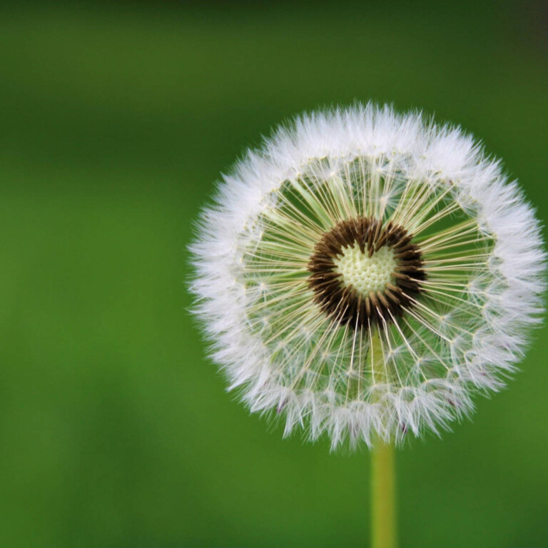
How far is the brown center of seed head from where the picture was taken (centimetres)? 15.1 centimeters.
How wide is the brown center of seed head where the fingers would close on it (centimetres)? 1.5 centimeters.
